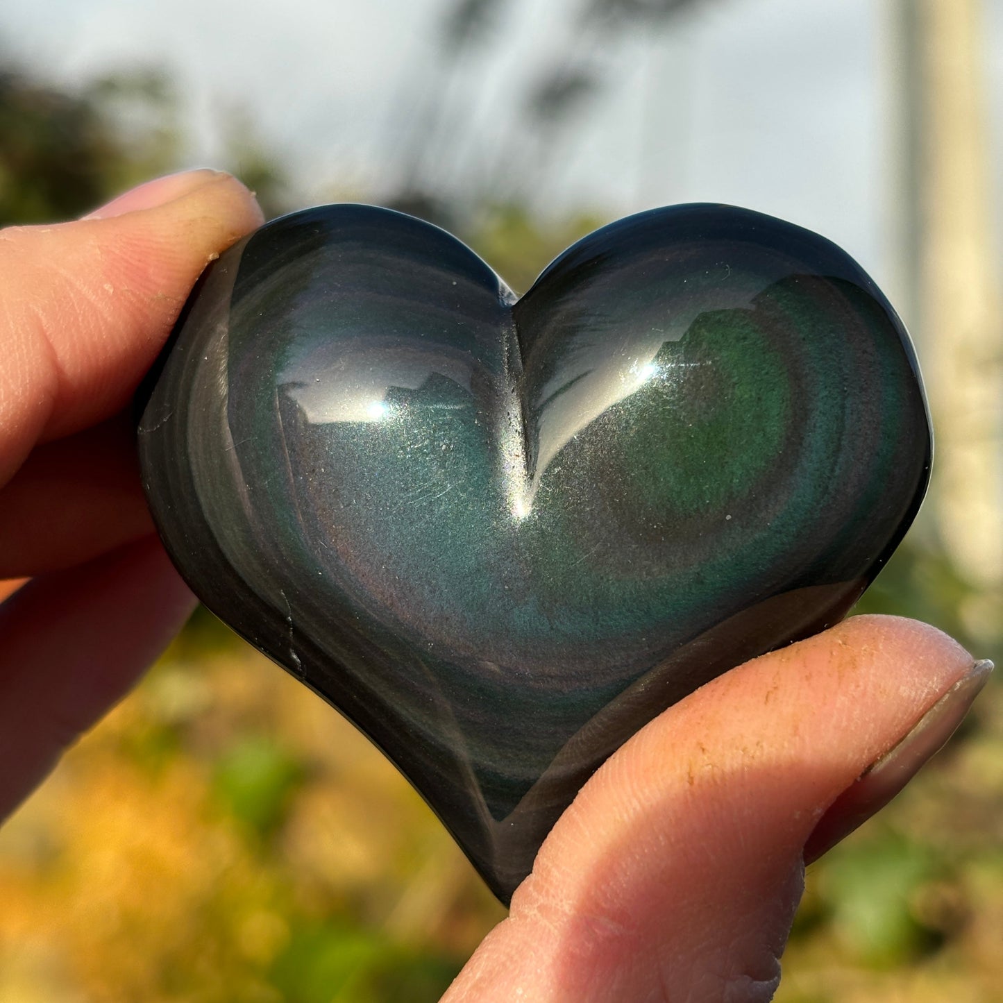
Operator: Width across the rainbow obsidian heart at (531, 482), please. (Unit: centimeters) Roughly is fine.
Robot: The rainbow obsidian heart at (531, 482): about 5cm.
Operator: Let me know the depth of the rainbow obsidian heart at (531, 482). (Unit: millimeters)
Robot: Somewhere near 108mm.
